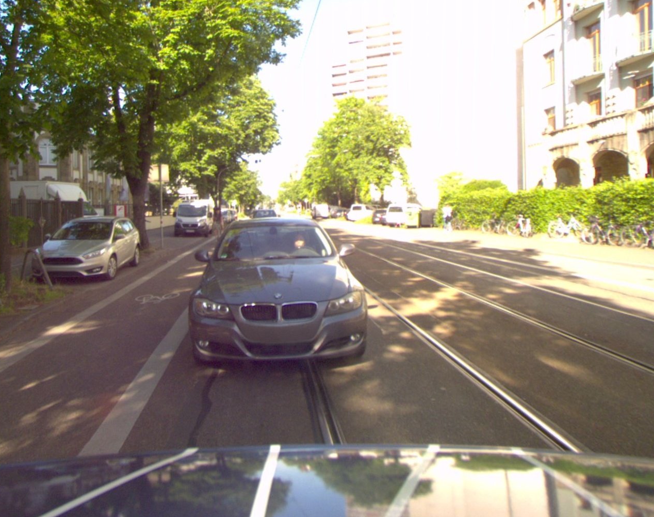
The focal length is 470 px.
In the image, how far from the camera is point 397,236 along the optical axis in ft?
88.1

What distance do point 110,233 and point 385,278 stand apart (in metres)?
6.82

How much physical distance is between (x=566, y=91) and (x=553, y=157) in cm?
483

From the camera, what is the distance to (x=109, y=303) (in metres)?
8.80

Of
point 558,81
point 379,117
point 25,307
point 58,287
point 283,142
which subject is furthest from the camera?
point 379,117

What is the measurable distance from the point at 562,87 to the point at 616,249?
52.3 ft

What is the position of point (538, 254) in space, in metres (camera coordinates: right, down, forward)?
(6.69, -0.22, 16.07)

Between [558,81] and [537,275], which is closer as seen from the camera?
[537,275]

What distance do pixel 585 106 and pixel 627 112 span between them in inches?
194

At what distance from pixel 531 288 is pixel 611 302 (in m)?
1.45

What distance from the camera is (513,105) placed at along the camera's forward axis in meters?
37.5

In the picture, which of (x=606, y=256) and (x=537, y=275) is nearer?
(x=537, y=275)

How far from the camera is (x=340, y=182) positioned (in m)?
73.6

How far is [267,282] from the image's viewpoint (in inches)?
190

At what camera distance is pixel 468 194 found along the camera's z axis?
2743 centimetres

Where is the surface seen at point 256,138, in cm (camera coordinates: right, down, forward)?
(-774, -1300, 4886)

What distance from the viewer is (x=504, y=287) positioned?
9.97 m

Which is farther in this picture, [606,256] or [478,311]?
[606,256]

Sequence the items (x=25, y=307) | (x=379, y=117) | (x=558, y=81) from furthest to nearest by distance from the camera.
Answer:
(x=379, y=117), (x=558, y=81), (x=25, y=307)

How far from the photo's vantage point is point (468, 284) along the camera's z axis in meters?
10.2

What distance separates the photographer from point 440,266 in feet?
42.6

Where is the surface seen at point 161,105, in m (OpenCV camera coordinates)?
(-5.58, -5.11, 14.73)

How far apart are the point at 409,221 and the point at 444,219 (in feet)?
18.8
